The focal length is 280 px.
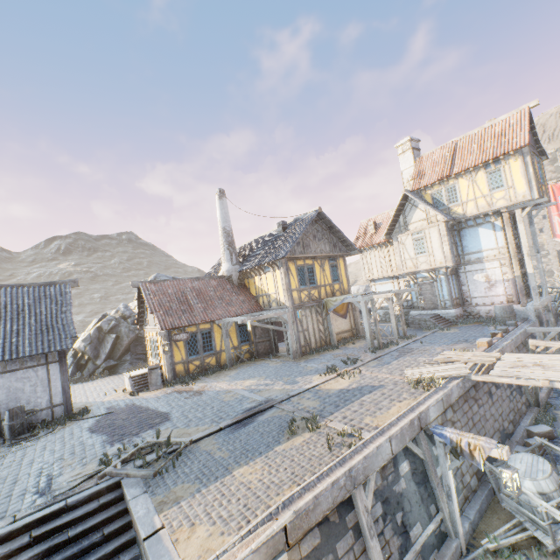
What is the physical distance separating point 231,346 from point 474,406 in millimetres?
12309

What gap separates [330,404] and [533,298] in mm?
15525

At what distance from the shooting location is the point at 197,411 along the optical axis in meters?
10.3

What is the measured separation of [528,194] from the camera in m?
16.0

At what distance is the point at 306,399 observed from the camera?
32.4 ft

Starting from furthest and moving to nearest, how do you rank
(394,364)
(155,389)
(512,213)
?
(512,213)
(155,389)
(394,364)

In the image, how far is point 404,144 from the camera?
23.0 m

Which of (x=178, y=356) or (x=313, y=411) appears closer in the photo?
(x=313, y=411)

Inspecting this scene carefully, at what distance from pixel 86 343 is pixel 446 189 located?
28.3 meters

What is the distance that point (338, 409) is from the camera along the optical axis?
863cm

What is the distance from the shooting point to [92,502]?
20.5 feet

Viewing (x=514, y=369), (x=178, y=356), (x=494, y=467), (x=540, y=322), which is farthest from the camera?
(x=540, y=322)

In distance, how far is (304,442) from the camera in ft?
23.4

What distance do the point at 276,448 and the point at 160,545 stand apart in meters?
3.08

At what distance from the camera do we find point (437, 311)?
785 inches

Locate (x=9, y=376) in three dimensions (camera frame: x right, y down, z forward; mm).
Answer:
(-10662, 3807, 11023)

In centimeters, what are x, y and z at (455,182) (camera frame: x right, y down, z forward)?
(1178, -655, 1880)

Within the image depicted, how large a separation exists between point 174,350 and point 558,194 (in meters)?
54.0

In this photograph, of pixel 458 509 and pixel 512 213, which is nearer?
pixel 458 509

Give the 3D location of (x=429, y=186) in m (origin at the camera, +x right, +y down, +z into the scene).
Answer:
(10.57, -6.60, 19.84)

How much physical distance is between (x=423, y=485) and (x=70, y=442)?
10879 millimetres

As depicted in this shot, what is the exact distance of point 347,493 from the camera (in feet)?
18.2

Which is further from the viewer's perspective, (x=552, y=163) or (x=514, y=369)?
(x=552, y=163)
